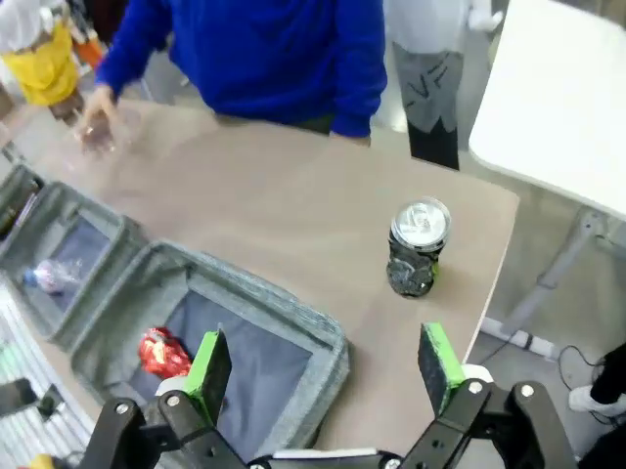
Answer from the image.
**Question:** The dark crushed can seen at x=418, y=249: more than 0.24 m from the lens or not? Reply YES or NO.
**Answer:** YES

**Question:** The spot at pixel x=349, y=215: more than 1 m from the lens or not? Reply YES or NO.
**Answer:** NO

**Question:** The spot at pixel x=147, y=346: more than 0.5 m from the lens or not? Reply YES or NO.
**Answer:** NO

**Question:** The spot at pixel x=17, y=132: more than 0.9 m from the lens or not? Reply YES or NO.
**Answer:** YES

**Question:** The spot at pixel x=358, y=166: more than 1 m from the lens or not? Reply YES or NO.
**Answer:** NO

